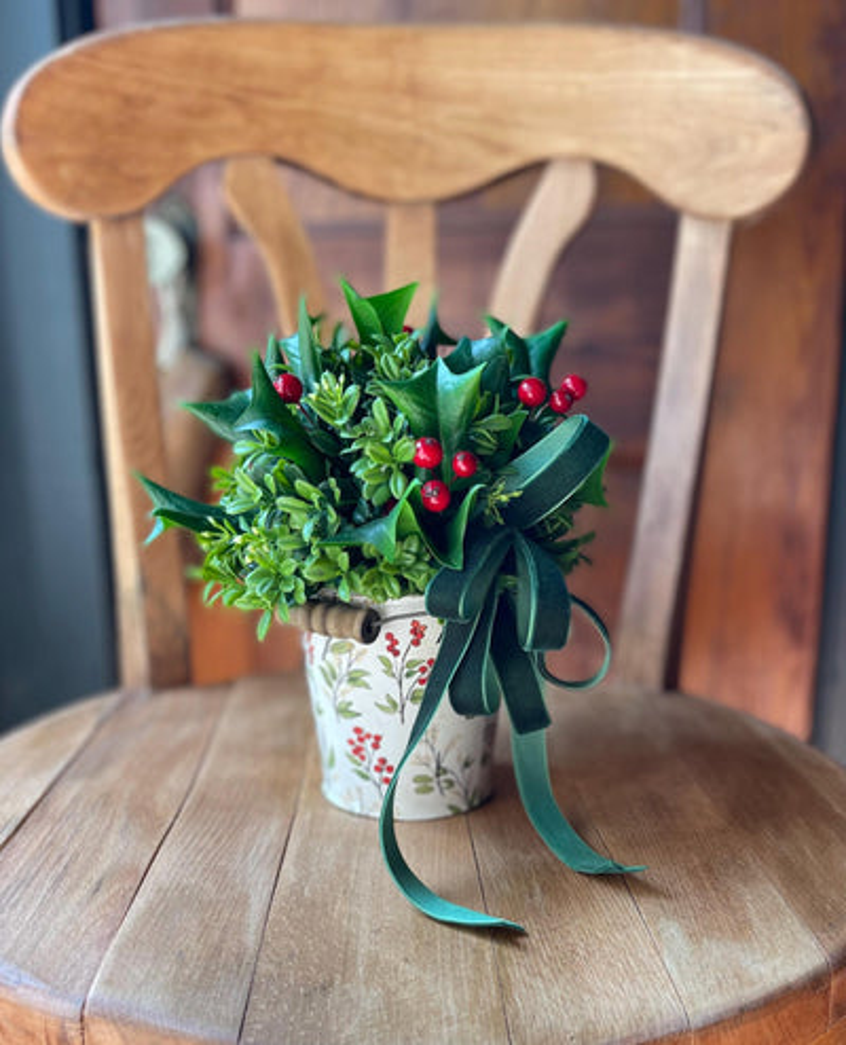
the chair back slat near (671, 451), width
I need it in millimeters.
31
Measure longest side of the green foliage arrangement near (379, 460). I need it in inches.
8.1
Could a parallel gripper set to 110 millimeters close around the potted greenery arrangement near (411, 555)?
No
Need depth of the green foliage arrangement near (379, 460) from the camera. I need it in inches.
26.2
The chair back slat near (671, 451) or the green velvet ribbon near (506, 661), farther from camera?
chair back slat
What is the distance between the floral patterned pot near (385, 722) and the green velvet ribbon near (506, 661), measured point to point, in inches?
2.8
